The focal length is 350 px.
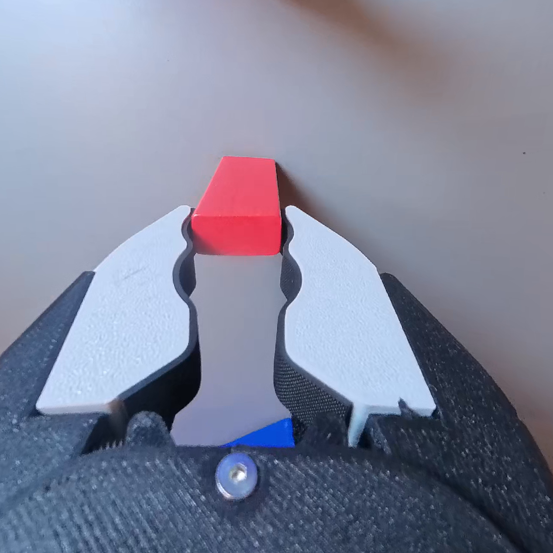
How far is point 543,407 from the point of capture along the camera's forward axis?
0.855 feet

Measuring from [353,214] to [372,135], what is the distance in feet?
0.14

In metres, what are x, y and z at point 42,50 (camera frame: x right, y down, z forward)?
(-0.126, -0.121, 0.163)

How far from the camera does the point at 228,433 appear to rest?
0.27 meters

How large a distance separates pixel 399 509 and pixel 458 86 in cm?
19.3

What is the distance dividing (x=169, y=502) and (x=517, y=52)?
22.6cm

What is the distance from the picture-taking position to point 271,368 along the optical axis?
0.25 m

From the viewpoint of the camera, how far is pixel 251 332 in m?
0.24

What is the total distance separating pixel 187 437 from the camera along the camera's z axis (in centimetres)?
27.5

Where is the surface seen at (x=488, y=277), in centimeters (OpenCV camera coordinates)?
(12.1, -0.2, 22.2)

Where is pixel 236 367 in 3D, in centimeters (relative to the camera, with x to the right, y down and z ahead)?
(-3.0, 6.0, 24.9)

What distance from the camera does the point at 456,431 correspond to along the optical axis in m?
0.07

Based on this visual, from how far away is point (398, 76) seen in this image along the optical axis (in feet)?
0.57

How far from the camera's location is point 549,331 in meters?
0.24

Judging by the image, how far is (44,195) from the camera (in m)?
0.20
